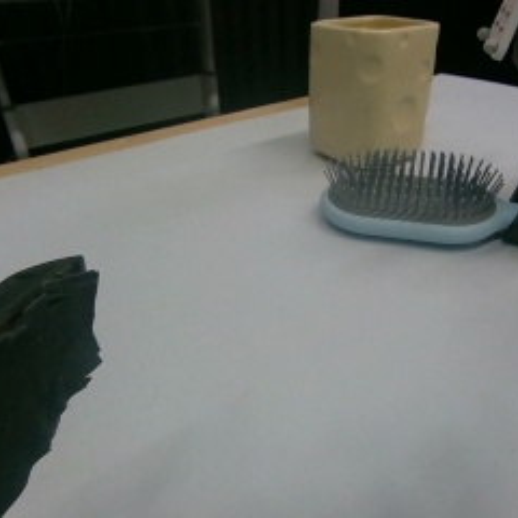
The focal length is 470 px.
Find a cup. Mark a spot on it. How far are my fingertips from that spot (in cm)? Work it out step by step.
Where the fingertips would meet: pixel (318, 290), depth ≈ 11.4 cm
Cup: pixel (372, 50), depth ≈ 35.0 cm
Ahead = object depth - fingertip depth = 35.0 - 11.4 = 23.6 cm
Right of the fingertips ≈ 6.1 cm
Down from the fingertips ≈ -16.4 cm
Straight-line distance = sqrt(ahead^2 + right^2 + down^2) = sqrt(23.6^2 + 6.1^2 + (-16.4)^2) = 29.4 cm
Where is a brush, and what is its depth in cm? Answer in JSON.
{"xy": [404, 195], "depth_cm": 29.9}
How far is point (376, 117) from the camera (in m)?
0.374
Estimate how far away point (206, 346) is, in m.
0.226
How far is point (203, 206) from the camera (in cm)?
35.5
